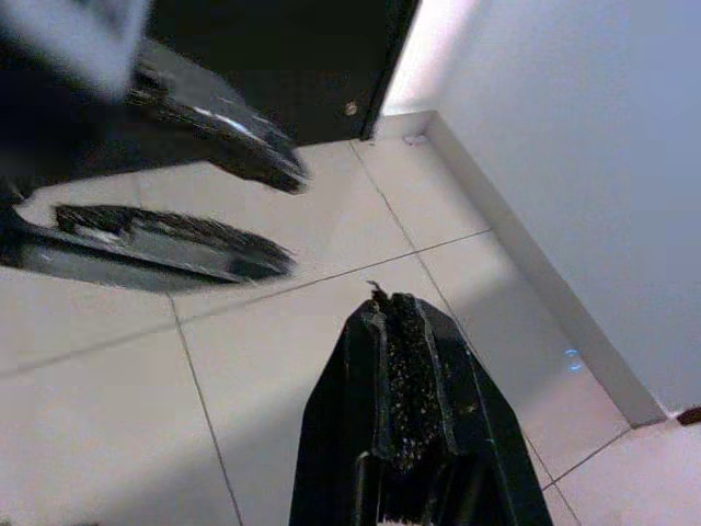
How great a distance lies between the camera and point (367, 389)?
0.072m

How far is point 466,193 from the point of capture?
1.184 metres

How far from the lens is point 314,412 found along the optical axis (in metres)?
0.074

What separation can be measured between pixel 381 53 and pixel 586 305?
2.350ft

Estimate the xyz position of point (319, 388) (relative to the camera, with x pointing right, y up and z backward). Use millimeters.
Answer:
(-6, -24, -80)

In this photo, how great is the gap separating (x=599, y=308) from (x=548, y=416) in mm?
255

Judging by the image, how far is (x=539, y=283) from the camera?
1.049 metres

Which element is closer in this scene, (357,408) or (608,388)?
(357,408)

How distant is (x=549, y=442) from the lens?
2.855ft

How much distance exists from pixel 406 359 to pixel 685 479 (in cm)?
114.3

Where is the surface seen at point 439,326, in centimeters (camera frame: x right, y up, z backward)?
(1.7, -1.4, -8.5)

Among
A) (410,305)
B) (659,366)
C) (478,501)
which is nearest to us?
(478,501)

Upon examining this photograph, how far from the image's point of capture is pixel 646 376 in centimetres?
88.8

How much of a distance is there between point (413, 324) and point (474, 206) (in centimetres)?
113.6

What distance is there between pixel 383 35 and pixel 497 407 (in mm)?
1002

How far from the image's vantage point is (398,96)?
1.112m

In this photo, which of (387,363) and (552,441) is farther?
(552,441)

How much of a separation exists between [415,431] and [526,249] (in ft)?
3.519

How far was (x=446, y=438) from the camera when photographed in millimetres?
68

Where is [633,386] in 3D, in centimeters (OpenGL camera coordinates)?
(58.7, -27.4, -91.0)

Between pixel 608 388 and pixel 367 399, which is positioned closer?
pixel 367 399

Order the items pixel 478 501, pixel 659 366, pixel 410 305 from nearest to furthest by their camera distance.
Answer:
pixel 478 501, pixel 410 305, pixel 659 366

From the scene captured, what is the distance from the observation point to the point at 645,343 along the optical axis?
87.4 centimetres
